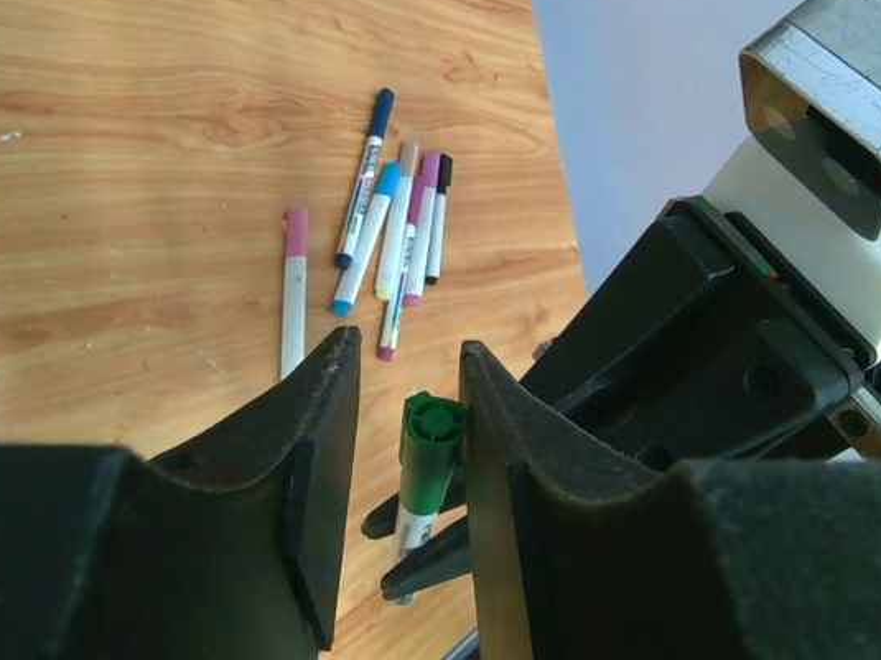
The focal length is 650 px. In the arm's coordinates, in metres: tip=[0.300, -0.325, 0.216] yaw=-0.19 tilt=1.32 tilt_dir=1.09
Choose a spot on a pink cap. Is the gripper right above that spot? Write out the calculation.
Pink cap: at (298, 214)
Spot straight below the gripper: (62, 402)
Error right in the image: about 0.110 m
Error up in the image: about 0.121 m
Image right, in the arm's axes = (cos(yaw), sin(yaw)) = (cos(-0.19), sin(-0.19)) = (0.982, -0.189)
Image up, in the arm's axes = (-sin(yaw), cos(yaw)) = (0.189, 0.982)
Move = error right * image right + error up * image up = 0.110 * (0.982, -0.189) + 0.121 * (0.189, 0.982) = (0.131, 0.098) m
New position = tip + move = (0.300, -0.325) + (0.131, 0.098) = (0.431, -0.227) m
Length of the move = sqrt(0.131^2 + 0.098^2) = 0.164 m
Lined up (within 0.02 m)? 0.164 >= 0.02, so no
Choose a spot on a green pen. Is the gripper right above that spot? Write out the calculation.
Green pen: at (435, 422)
Spot straight below the gripper: (62, 402)
Error right in the image: about -0.010 m, after correcting for the viewing angle (in raw pixels, the point is right of the landing spot)
Error up in the image: about -0.018 m
Image right, in the arm's axes = (cos(yaw), sin(yaw)) = (cos(-0.19), sin(-0.19)) = (0.982, -0.189)
Image up, in the arm's axes = (-sin(yaw), cos(yaw)) = (0.189, 0.982)
Move = error right * image right + error up * image up = -0.010 * (0.982, -0.189) + (-0.018) * (0.189, 0.982) = (-0.013, -0.016) m
New position = tip + move = (0.300, -0.325) + (-0.013, -0.016) = (0.287, -0.341) m
Length of the move = sqrt((-0.013)^2 + (-0.016)^2) = 0.021 m
Lined up (within 0.02 m)? 0.021 >= 0.02, so no
